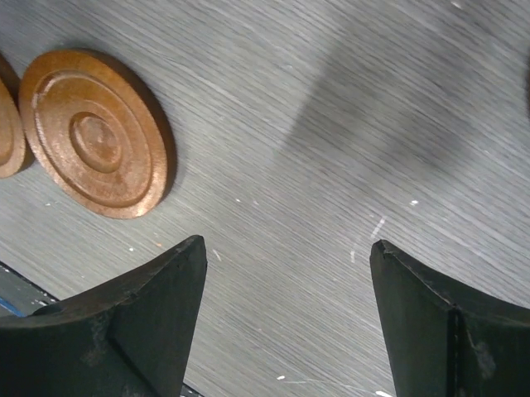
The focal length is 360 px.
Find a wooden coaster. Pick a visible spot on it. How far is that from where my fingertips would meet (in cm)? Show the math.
Where the fingertips would meet: at (287, 246), depth: about 14.9 cm
Wooden coaster: at (95, 123), depth: about 22.2 cm
Forward = object depth - fingertip depth = 22.2 - 14.9 = 7.3 cm
Right of the fingertips: about -12.1 cm
Down from the fingertips: about -6.8 cm
Total distance = sqrt(forward^2 + right^2 + down^2) = sqrt(7.3^2 + (-12.1)^2 + (-6.8)^2) = 15.7 cm
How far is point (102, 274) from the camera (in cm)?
30.5
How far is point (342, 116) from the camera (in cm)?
17.7
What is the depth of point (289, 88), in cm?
17.9
